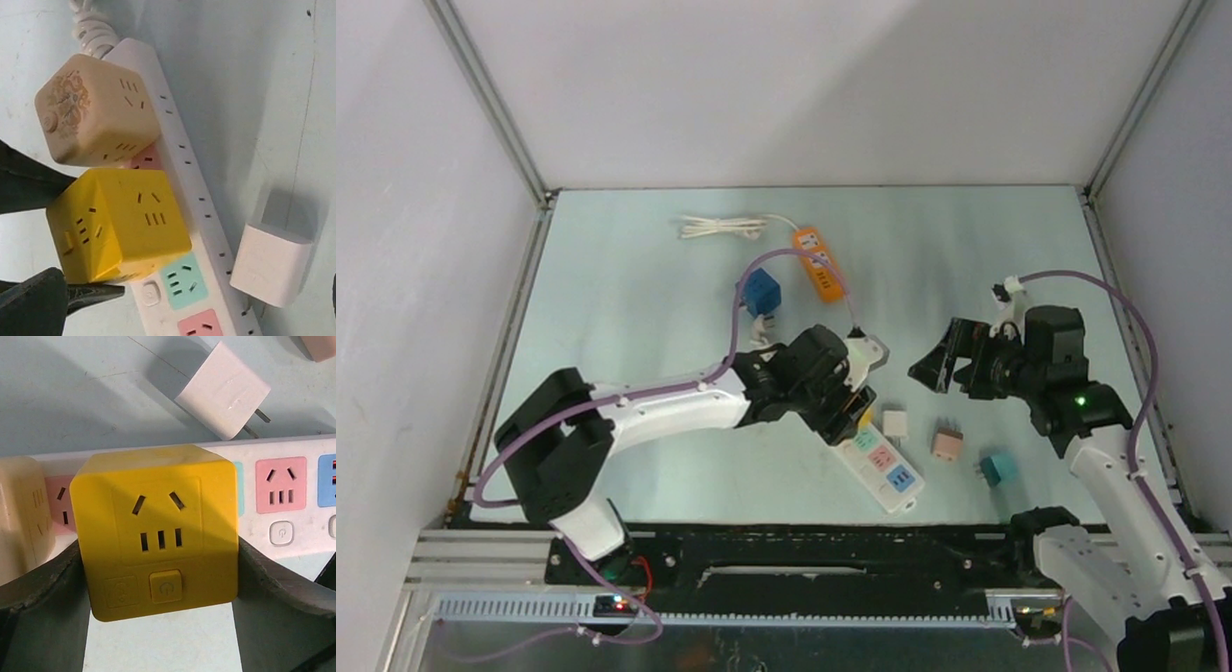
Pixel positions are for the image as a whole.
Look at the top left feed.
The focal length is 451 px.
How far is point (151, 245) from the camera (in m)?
0.267
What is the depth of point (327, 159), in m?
0.283
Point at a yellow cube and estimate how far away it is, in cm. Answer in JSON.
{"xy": [114, 223], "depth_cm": 25.3}
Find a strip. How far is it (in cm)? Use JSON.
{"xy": [213, 325], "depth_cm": 29.8}
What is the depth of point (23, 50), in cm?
45.9
